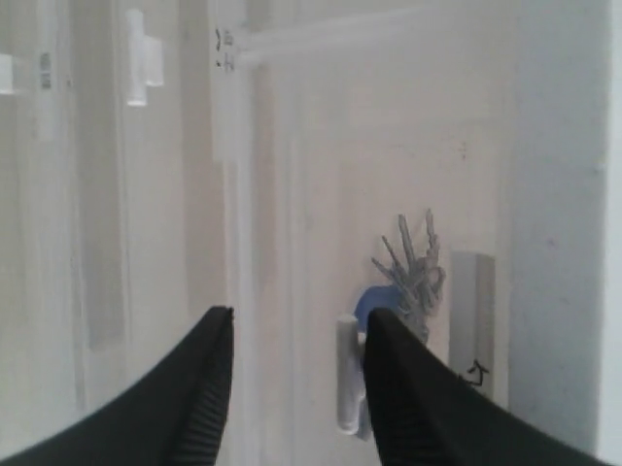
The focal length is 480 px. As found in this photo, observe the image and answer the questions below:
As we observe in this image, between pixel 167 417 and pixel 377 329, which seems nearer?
pixel 167 417

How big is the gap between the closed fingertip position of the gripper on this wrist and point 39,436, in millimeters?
186

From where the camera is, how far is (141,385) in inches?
3.16

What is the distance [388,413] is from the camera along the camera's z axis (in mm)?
98

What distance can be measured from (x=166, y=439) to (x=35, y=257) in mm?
198

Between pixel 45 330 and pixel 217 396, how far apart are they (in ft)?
0.585

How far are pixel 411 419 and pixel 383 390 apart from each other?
0.77 inches

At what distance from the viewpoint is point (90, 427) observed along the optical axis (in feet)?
0.220

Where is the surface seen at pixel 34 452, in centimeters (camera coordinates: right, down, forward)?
(-3.4, 3.0, 6.0)

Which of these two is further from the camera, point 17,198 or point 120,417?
point 17,198

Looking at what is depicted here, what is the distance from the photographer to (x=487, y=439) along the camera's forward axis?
6.6 centimetres

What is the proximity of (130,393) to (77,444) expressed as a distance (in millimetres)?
16

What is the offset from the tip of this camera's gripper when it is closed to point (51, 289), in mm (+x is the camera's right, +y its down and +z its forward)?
(-125, 5, 115)

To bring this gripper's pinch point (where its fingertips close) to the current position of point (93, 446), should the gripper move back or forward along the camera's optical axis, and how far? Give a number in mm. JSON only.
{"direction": "back", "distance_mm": 58}

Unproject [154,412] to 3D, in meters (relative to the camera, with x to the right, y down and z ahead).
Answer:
(-0.023, 0.029, 0.071)

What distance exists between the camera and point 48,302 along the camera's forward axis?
23.4cm

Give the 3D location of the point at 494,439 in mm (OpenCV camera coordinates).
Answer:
(25, 31, 66)

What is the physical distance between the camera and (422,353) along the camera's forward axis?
9.4 centimetres

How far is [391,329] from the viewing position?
0.340ft

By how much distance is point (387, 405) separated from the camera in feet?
0.325

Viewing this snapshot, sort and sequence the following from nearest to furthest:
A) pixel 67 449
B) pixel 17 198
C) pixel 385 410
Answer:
pixel 67 449 → pixel 385 410 → pixel 17 198

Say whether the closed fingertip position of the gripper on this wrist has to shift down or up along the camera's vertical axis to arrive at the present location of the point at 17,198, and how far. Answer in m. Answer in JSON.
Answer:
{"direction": "up", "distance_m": 0.039}

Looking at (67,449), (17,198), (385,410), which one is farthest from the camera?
(17,198)

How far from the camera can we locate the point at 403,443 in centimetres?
8.7

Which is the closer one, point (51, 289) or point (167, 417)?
point (167, 417)
